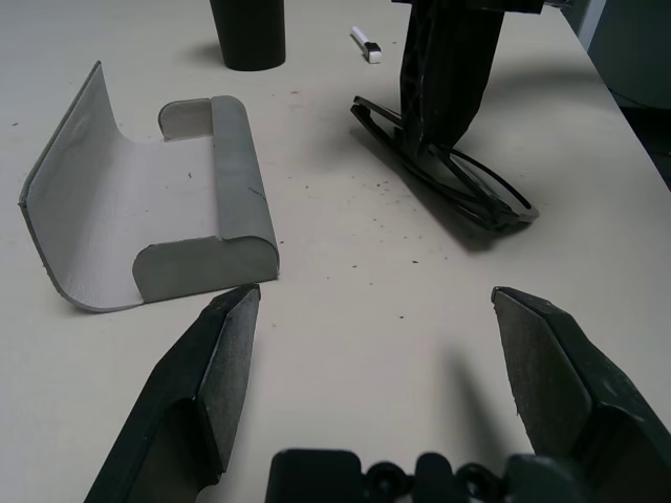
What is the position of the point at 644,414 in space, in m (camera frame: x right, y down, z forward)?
(0.051, 0.026, 0.068)

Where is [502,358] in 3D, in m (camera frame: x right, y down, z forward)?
(0.057, 0.035, 0.140)

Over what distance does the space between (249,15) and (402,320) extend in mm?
313

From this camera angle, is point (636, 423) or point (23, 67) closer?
point (636, 423)

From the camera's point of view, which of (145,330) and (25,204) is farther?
(145,330)

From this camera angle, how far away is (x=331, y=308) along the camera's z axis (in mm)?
159

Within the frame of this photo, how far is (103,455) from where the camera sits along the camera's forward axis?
119mm

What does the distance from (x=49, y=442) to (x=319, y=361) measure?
0.085 m

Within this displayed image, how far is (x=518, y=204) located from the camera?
20.0 cm

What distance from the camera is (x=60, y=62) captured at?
1.347 ft

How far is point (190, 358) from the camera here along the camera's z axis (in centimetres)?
8.3

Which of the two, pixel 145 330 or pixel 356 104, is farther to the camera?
pixel 356 104

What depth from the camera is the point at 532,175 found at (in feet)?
0.746

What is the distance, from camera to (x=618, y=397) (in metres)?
0.071

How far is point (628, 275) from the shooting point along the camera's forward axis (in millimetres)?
167

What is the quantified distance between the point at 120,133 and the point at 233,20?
159 millimetres

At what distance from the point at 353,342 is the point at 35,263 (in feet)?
0.494

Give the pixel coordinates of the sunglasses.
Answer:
(451, 178)
